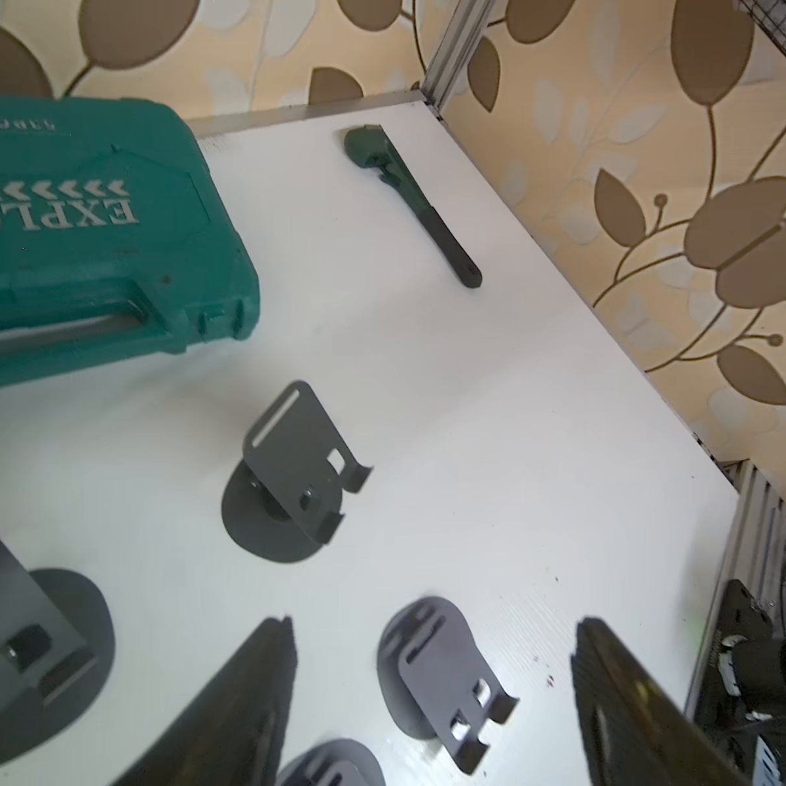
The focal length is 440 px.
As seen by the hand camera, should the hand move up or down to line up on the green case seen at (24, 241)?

up

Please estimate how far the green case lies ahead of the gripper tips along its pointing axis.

~214 mm

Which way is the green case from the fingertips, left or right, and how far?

left: 249 mm

